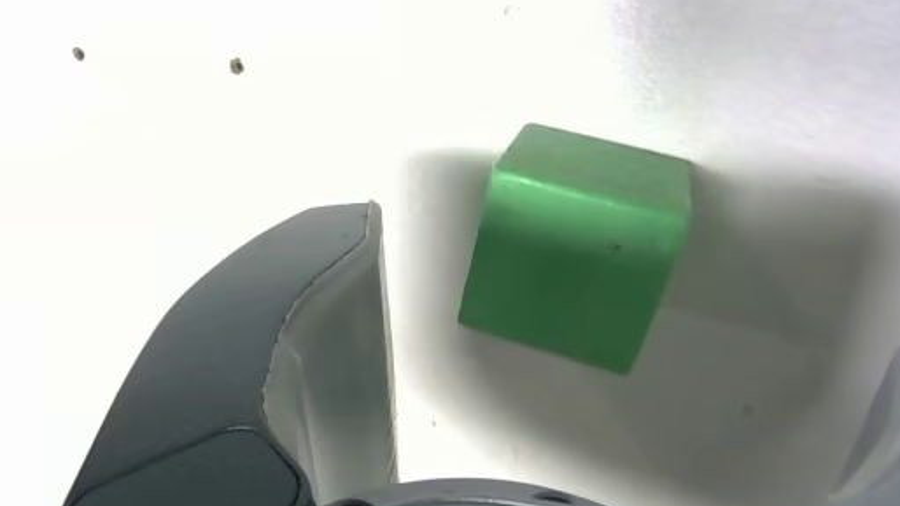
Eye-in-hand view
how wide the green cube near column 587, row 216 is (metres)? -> roughly 0.040m
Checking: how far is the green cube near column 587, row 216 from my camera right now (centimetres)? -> roughly 13.8cm
